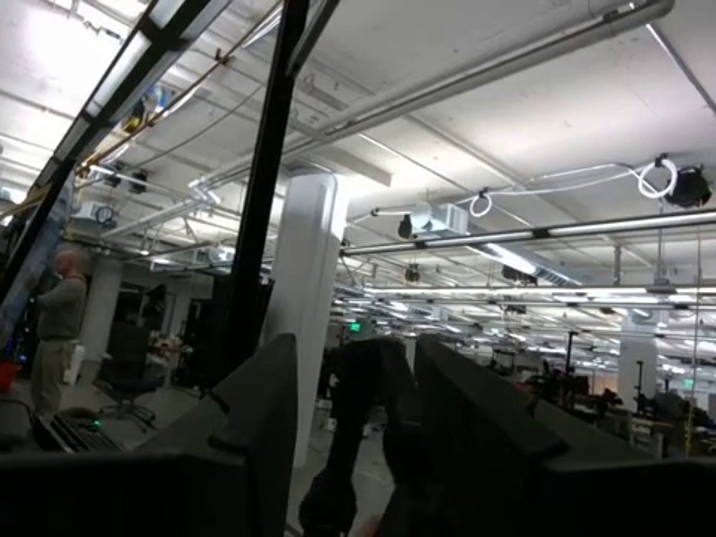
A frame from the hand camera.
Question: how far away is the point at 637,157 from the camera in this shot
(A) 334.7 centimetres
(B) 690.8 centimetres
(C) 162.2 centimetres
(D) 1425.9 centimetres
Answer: A

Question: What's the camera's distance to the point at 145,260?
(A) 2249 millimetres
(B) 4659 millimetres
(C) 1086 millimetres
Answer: B

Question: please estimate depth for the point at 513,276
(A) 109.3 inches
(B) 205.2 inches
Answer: B

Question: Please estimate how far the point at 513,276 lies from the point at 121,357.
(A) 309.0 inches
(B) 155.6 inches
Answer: B

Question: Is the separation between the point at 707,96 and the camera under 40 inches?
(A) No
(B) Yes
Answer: A

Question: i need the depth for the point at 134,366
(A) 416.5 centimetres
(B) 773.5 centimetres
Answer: A

